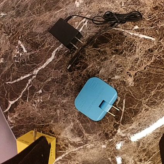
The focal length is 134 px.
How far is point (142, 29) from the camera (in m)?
0.23
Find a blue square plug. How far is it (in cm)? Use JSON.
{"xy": [95, 98], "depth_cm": 21.8}
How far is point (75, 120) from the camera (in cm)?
23.5
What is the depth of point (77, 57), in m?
0.24
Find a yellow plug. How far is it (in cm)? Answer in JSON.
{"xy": [24, 140], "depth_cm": 19.1}
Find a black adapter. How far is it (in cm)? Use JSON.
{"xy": [64, 32], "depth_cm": 21.8}
